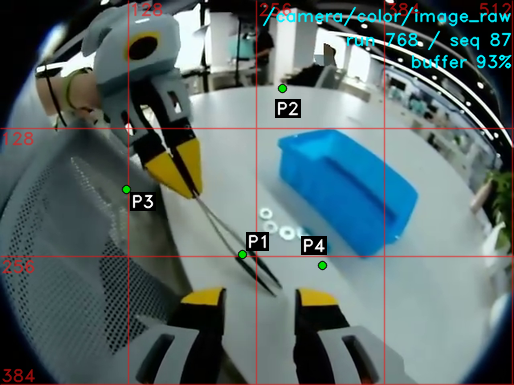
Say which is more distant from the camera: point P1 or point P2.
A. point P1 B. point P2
B
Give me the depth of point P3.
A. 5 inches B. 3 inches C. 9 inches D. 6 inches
D
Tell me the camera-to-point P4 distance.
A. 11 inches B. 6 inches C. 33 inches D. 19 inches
B
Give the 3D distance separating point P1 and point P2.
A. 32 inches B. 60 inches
A
